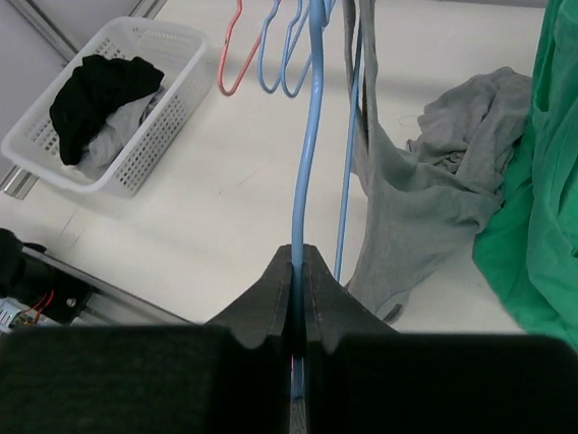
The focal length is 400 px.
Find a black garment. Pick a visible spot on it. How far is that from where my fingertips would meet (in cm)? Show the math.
Where the fingertips would meet: pixel (297, 251), depth ≈ 14.9 cm
Black garment: pixel (102, 85), depth ≈ 63.7 cm
Forward = object depth - fingertip depth = 63.7 - 14.9 = 48.8 cm
Right of the fingertips ≈ -32.1 cm
Down from the fingertips ≈ -21.1 cm
Distance = sqrt(forward^2 + right^2 + down^2) = sqrt(48.8^2 + (-32.1)^2 + (-21.1)^2) = 62.1 cm
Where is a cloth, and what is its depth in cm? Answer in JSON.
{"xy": [550, 253], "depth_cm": 33.9}
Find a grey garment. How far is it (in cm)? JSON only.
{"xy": [122, 123], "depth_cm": 65.1}
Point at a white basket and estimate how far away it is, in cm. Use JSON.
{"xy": [172, 47], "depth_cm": 76.6}
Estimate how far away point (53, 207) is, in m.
0.735
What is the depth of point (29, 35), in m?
0.797
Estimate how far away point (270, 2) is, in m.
0.869
